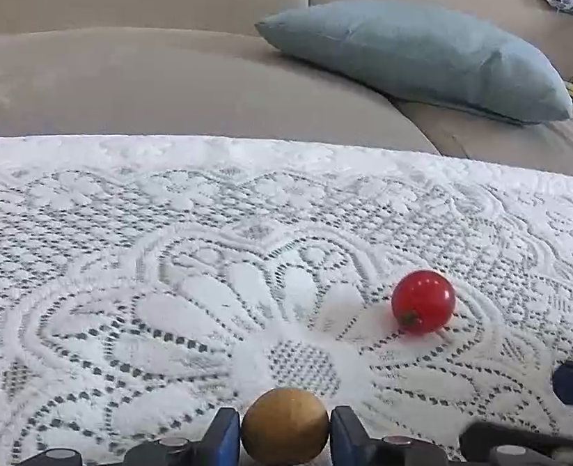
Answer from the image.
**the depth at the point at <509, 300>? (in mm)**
It's 280 millimetres away.

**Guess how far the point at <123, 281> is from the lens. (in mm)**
Maybe 241 millimetres.

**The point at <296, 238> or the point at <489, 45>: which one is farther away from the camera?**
The point at <489, 45>, it's more distant.

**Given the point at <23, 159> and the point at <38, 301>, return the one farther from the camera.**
The point at <23, 159> is the more distant one.

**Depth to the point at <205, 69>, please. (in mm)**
618 millimetres or so.

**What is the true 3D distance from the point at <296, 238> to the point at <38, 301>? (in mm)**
Around 148 millimetres, point to point.

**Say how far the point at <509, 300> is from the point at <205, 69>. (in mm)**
About 474 millimetres.

